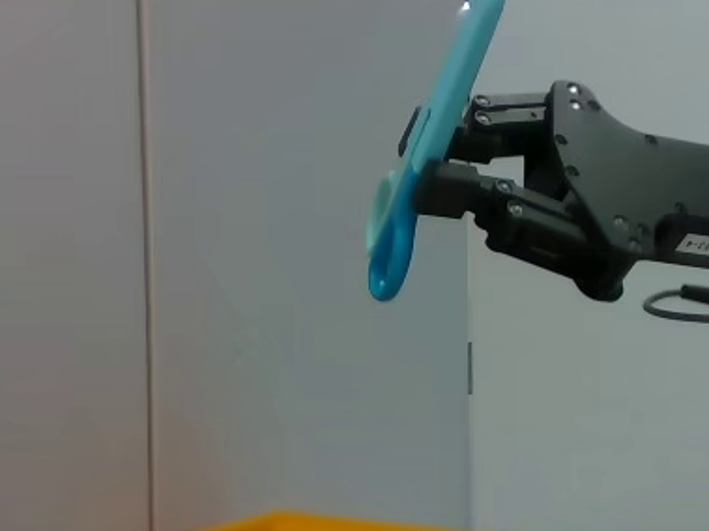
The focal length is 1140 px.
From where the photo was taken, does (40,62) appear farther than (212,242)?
No

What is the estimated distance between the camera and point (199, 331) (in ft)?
2.046

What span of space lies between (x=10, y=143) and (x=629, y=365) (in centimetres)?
54.4

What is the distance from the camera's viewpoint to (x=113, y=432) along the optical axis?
565 millimetres

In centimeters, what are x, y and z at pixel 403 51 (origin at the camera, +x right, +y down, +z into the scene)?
(3.6, -15.5, 84.1)

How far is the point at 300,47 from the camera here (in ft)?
2.359

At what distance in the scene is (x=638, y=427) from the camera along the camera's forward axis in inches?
35.08

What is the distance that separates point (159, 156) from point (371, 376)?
0.258 meters

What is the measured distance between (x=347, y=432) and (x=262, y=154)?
0.201 meters

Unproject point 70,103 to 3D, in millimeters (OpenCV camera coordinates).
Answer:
(-131, -75, 547)

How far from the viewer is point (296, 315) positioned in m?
0.708

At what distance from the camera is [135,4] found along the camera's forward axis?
0.590m

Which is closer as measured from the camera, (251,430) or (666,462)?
(251,430)

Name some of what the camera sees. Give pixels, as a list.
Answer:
- blue scissors (429, 137)

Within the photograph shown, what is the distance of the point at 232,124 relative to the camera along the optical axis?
65.6cm

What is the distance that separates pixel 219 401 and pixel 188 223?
101 mm

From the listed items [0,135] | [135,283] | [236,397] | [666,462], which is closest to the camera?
[0,135]

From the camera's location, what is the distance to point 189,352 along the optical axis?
61.7cm
